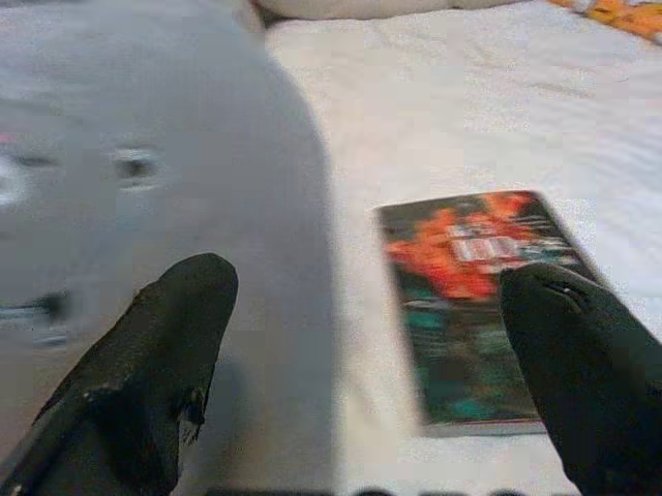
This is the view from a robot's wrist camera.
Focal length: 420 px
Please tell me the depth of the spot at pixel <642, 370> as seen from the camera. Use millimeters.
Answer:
62 mm
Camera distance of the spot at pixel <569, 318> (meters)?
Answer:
0.076 m
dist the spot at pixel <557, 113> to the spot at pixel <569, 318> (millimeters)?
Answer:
603 mm
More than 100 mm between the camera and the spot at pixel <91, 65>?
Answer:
yes
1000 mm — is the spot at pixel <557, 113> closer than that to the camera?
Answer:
yes
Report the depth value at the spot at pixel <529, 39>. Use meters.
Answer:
0.848 m
